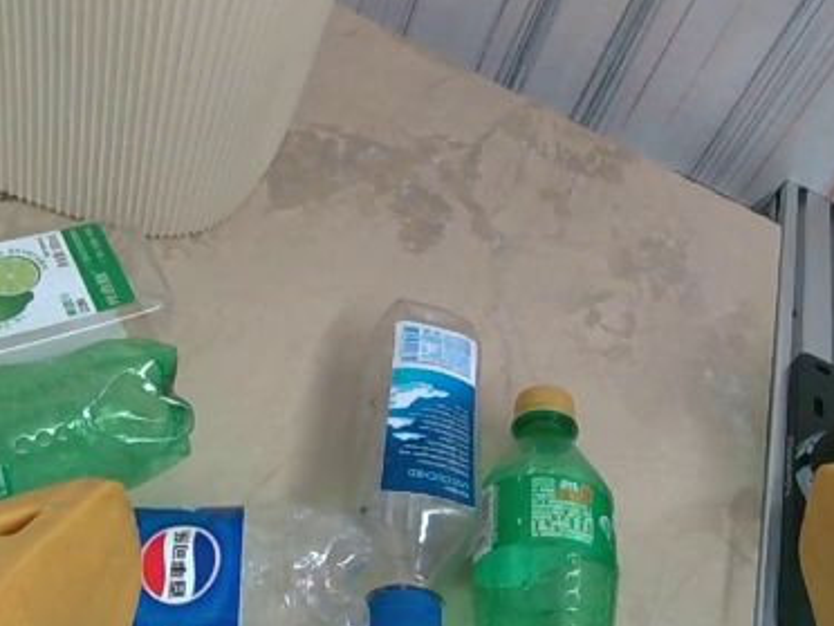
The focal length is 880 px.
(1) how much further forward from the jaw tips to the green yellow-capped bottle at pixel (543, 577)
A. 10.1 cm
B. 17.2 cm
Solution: B
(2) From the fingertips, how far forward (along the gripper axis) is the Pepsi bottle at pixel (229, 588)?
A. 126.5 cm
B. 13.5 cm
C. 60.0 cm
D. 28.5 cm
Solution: B
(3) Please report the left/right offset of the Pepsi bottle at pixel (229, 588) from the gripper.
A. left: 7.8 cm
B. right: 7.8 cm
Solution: A
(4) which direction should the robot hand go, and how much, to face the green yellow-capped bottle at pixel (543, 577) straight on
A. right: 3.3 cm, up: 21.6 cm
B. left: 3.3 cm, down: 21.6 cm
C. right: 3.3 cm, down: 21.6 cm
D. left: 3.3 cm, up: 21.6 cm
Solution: C
